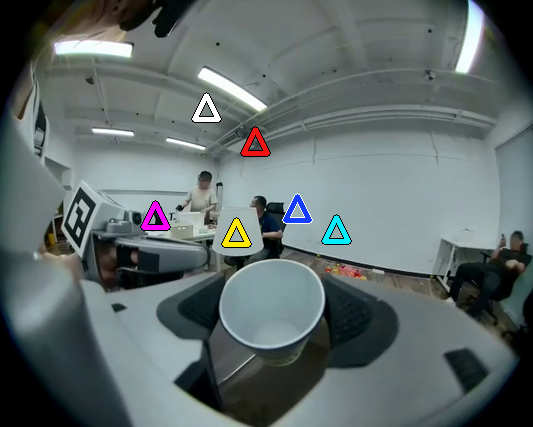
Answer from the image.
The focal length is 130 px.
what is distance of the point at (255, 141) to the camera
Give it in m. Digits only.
3.33
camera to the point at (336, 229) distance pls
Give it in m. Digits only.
2.37
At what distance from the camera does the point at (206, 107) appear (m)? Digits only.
2.36
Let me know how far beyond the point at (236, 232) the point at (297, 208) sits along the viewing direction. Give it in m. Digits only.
2.46
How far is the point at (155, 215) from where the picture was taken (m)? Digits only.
3.00
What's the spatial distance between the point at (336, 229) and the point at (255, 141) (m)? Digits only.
3.15
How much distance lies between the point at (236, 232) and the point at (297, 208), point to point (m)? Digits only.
2.57
